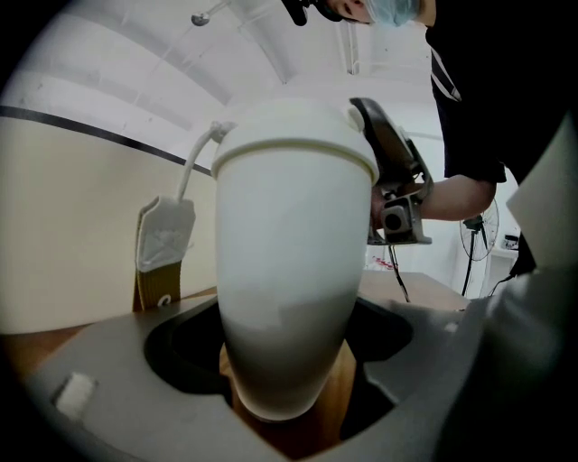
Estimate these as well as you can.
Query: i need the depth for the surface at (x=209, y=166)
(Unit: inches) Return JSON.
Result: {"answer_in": 98.1}
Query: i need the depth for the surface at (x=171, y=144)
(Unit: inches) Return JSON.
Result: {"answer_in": 120.4}
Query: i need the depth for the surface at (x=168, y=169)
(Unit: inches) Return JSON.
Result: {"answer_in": 7.3}
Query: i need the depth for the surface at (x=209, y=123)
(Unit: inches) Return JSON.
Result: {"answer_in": 100.0}
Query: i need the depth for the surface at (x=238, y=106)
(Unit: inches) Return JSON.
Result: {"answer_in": 86.1}
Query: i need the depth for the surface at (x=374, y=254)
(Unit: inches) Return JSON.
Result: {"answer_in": 87.1}
